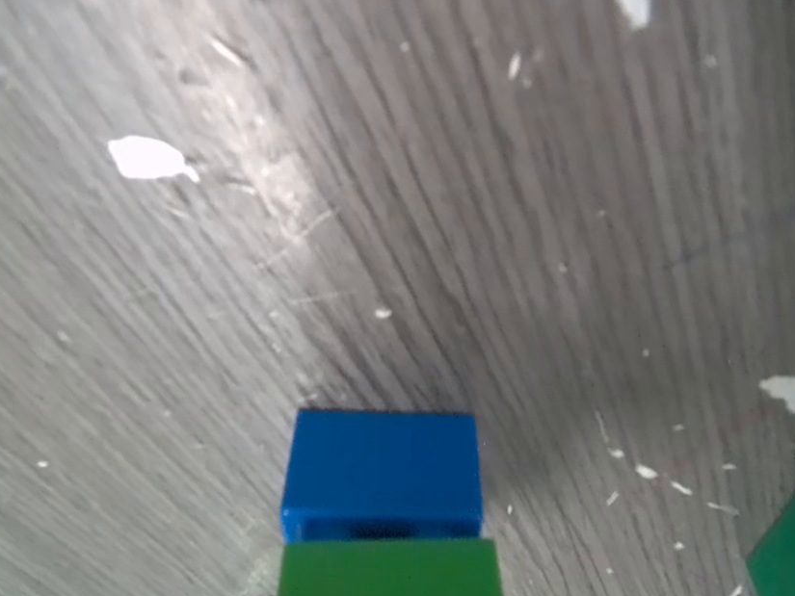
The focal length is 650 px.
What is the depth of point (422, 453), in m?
0.107
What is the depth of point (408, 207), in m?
0.088
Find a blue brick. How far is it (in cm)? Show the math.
Location: (382, 470)
Edge pixels: (287, 476), (479, 471)
Size in the image = sqrt((479 - 287)^2 + (476 - 471)^2) = 192 px
Real size: about 3.1 cm
Depth = focal length * real size / size in the image = 650 * 3.1 / 192 = 10.5 cm
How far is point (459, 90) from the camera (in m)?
0.078
